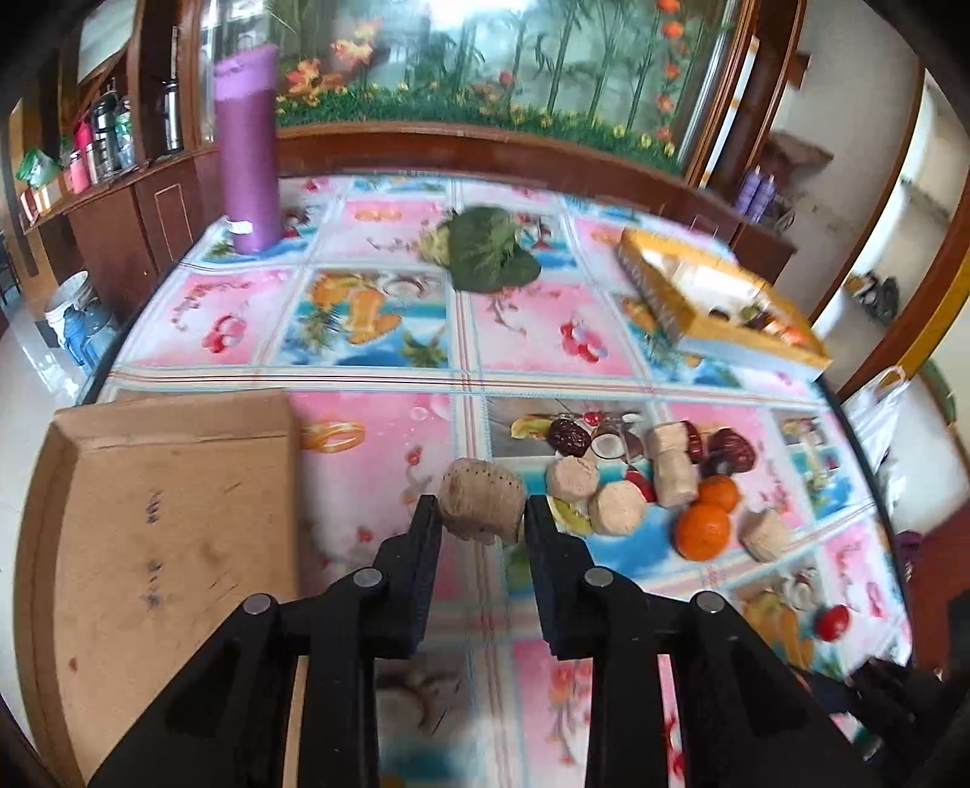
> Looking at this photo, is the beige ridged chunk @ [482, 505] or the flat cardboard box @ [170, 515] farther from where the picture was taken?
flat cardboard box
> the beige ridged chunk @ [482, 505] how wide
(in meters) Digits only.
0.029
